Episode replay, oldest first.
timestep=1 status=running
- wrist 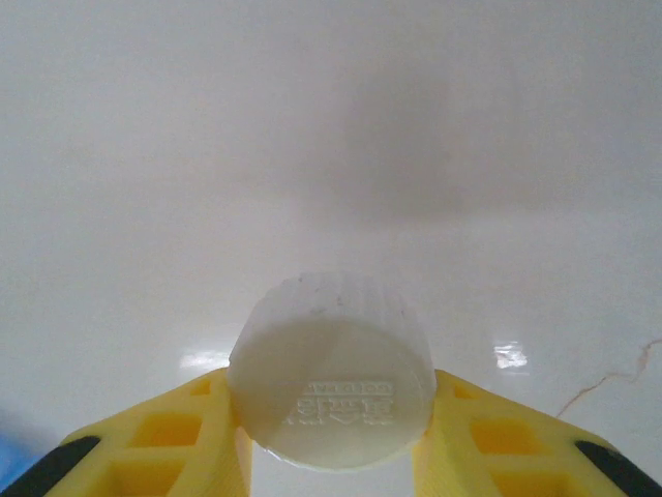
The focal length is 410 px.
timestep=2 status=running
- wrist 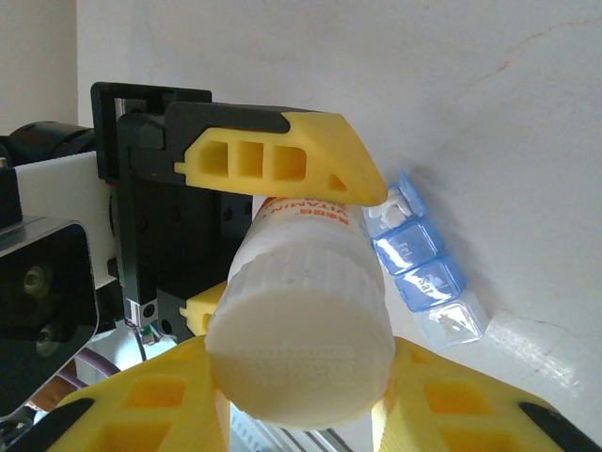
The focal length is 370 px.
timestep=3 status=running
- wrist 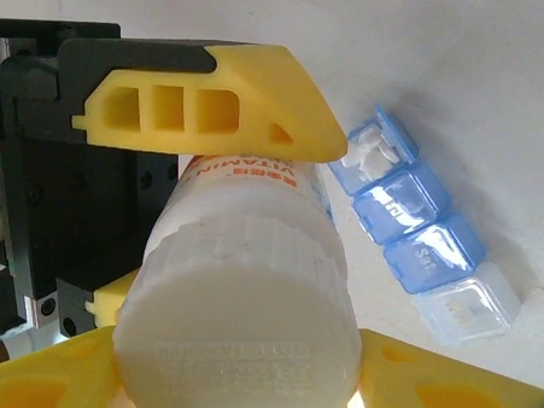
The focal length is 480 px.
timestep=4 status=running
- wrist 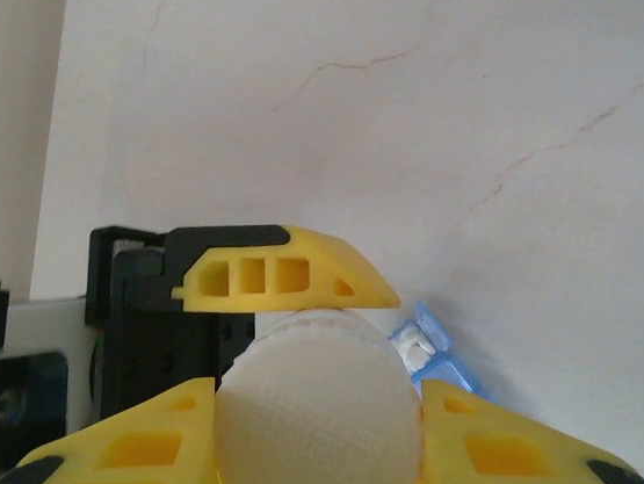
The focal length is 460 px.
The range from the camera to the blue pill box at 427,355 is 270 mm.
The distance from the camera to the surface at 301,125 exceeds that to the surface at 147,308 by 203 mm.
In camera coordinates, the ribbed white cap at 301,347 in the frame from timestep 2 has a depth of 75 mm.
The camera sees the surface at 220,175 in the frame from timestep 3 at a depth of 100 mm.
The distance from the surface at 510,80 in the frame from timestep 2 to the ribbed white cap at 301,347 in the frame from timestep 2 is 209 mm.
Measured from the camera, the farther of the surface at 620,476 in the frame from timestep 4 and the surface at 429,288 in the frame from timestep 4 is the surface at 429,288 in the frame from timestep 4.
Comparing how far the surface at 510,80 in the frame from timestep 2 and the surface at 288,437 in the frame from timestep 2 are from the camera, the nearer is the surface at 510,80 in the frame from timestep 2.
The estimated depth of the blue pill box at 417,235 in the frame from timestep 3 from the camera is 233 mm.
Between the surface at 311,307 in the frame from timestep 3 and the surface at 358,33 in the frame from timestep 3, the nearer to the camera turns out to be the surface at 311,307 in the frame from timestep 3.
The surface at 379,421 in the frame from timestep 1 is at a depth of 79 mm.
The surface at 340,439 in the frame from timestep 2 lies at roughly 366 mm from the camera.
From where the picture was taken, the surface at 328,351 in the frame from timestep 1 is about 74 mm away.
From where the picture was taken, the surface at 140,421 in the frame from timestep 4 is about 73 mm away.
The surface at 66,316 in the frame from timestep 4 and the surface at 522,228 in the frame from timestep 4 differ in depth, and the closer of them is the surface at 66,316 in the frame from timestep 4.
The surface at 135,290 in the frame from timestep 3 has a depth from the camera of 76 mm.
